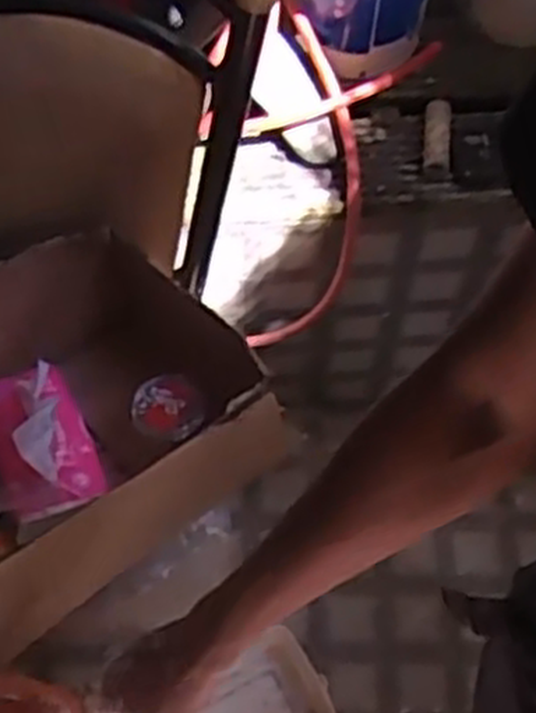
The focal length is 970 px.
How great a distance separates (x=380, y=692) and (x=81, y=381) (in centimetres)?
66.5

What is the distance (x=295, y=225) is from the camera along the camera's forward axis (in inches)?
45.49

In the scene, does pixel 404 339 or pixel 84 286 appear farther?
pixel 404 339

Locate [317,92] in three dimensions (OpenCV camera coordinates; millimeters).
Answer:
(59, -315, 1156)

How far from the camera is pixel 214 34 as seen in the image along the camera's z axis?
42.89 inches

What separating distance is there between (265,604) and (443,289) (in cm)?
78.7

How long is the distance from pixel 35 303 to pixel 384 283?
0.504m

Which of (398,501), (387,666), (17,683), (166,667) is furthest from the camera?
(387,666)

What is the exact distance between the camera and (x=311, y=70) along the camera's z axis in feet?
3.816

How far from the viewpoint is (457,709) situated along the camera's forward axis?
1.380 metres

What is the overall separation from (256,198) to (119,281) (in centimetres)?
23.7

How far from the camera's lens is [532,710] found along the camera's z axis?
0.516 meters

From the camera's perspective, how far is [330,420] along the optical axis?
162.4 centimetres

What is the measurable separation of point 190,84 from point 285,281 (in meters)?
0.435

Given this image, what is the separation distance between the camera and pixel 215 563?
0.996 metres

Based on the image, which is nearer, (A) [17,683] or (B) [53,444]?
(A) [17,683]

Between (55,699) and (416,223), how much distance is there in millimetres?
687

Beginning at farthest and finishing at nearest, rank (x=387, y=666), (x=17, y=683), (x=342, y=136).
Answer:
(x=387, y=666) → (x=342, y=136) → (x=17, y=683)

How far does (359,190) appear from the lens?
1124 millimetres

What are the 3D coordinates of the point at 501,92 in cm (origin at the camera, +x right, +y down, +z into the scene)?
(29.0, -32.7, 119.7)

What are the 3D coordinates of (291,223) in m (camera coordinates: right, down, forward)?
(0.028, -0.158, 1.154)

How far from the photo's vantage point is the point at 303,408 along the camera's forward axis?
5.287 ft

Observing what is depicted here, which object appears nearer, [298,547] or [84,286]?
[298,547]
